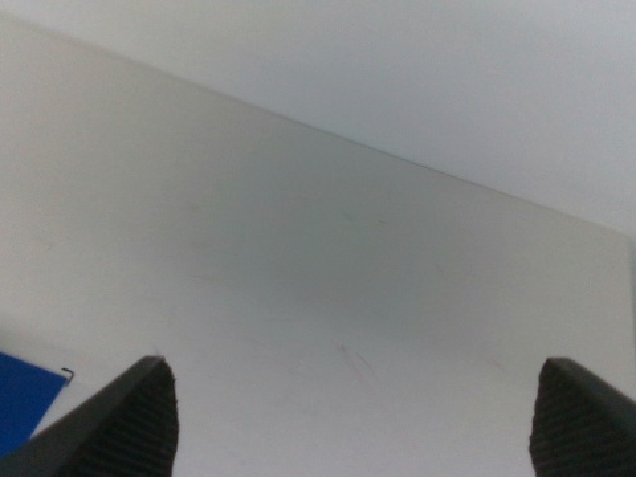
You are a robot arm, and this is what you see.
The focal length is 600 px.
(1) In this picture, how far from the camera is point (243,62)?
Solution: roughly 55.6 centimeters
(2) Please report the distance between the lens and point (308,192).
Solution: roughly 53.3 centimeters
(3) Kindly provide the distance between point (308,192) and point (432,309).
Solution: roughly 15.1 centimeters
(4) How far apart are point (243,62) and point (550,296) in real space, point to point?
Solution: roughly 34.3 centimeters
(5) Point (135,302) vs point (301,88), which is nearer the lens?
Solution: point (135,302)
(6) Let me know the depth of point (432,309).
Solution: roughly 47.4 centimeters
